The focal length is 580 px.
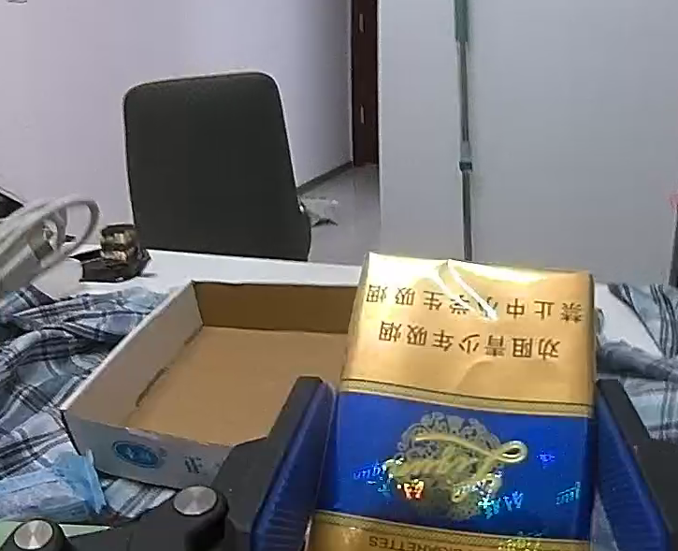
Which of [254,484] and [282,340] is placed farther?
[282,340]

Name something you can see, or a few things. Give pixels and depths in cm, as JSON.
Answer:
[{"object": "black chair", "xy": [211, 170], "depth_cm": 121.1}, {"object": "blue packet", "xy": [34, 488], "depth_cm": 24.7}, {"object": "box", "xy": [146, 446], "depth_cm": 27.5}]

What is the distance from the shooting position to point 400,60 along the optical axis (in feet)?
4.676

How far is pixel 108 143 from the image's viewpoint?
7.258 ft

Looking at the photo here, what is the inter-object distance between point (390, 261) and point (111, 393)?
26.8 centimetres

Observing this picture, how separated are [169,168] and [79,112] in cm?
113.0

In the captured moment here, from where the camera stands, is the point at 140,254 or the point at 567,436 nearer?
the point at 567,436

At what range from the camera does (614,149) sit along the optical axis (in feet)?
4.174

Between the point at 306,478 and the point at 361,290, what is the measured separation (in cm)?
4.3

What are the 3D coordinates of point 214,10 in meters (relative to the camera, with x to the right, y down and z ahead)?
(-0.686, -1.325, 2.685)

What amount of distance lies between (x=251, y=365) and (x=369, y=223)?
2926 mm

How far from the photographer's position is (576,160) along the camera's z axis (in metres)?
1.324

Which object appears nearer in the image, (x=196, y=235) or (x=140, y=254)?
(x=140, y=254)

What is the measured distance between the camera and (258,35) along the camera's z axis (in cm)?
307.8

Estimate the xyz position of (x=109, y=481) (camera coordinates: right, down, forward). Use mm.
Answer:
(-133, 115, 293)

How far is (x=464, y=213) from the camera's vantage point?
1.497 m

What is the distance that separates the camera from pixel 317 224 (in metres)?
3.308

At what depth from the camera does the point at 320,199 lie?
3649mm
